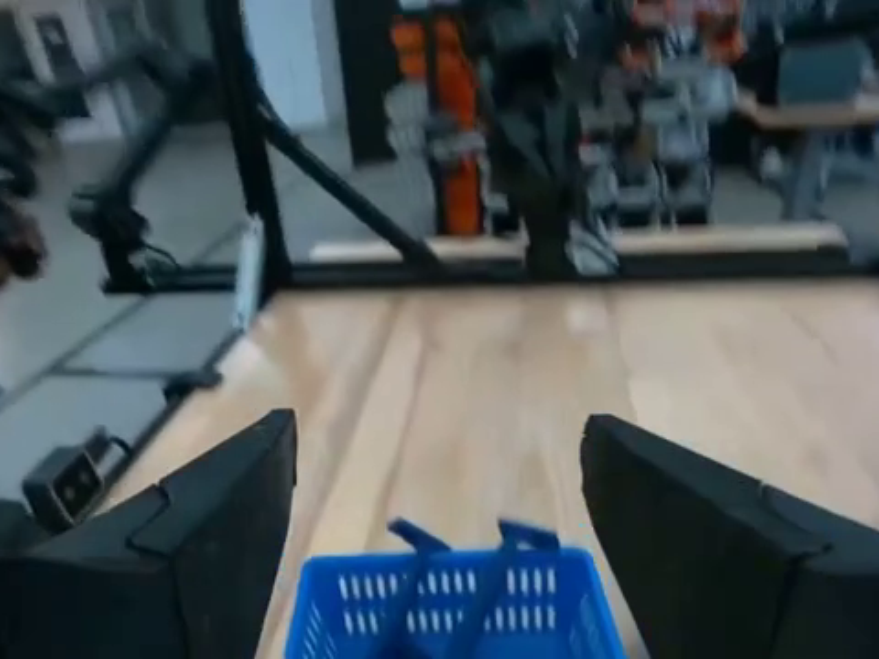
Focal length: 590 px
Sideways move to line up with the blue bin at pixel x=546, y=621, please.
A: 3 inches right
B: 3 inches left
A: 3 inches right
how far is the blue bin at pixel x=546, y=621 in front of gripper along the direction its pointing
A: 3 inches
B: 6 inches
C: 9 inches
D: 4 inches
B: 6 inches
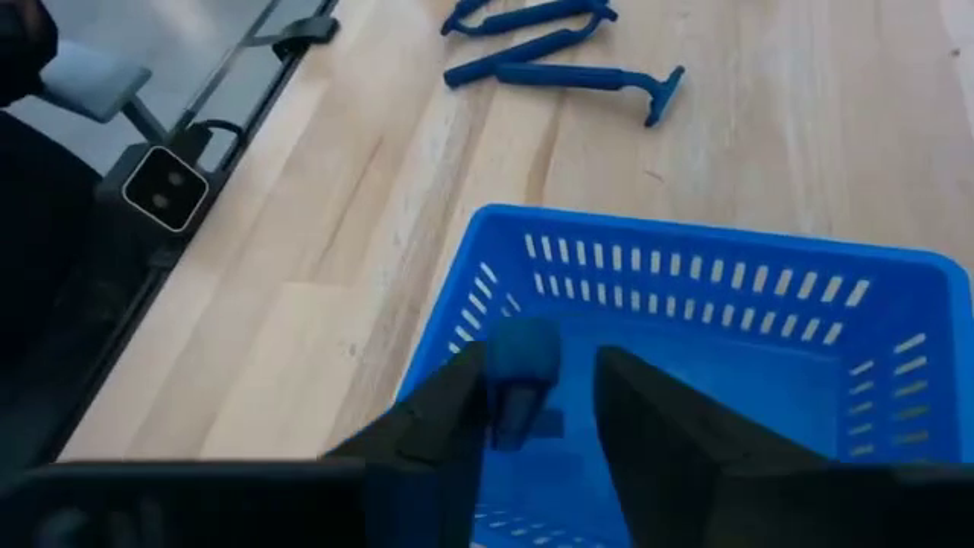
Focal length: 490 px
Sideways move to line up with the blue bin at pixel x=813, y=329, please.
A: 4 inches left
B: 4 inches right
B: 4 inches right
